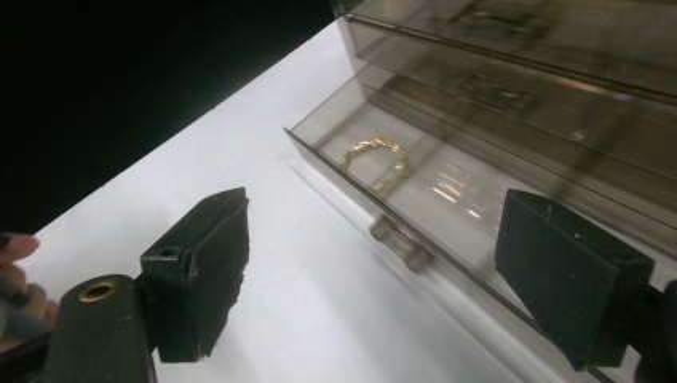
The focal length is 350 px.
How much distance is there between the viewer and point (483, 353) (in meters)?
0.145

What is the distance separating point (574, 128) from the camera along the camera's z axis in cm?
14.0

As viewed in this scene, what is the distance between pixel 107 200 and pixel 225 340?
0.664 feet

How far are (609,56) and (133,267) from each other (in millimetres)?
288

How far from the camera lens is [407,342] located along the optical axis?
15.7 cm

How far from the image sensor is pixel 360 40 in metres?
0.221

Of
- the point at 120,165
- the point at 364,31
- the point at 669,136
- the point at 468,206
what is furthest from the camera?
the point at 120,165

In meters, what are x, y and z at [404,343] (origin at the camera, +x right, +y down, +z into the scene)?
(0.030, 0.070, 0.157)

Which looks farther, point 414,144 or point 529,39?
point 414,144

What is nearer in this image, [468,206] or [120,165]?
[468,206]

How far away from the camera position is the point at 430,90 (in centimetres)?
19.7

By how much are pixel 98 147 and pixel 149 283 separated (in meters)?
0.350

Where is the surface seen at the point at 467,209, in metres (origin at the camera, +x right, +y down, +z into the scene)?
(0.069, 0.010, 0.186)

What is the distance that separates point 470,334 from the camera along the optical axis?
0.495 ft

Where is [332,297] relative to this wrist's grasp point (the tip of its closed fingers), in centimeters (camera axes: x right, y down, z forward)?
(-1.1, 5.0, 7.0)

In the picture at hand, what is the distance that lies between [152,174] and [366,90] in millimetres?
204

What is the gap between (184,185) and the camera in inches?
11.18

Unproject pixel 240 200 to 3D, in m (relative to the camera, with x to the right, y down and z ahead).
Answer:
(-0.025, 0.002, 0.089)

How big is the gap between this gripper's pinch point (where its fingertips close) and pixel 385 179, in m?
0.106

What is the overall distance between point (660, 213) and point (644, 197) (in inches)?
0.40

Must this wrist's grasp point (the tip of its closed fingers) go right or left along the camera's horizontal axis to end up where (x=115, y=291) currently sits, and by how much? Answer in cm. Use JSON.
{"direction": "left", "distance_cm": 4.8}

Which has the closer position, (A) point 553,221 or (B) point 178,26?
(A) point 553,221

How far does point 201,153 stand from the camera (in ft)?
0.995

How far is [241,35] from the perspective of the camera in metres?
0.360

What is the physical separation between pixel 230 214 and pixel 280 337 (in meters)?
0.121

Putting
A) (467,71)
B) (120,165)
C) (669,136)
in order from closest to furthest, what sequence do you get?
(669,136)
(467,71)
(120,165)

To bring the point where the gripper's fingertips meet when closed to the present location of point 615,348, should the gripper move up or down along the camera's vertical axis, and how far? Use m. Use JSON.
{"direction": "down", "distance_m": 0.023}
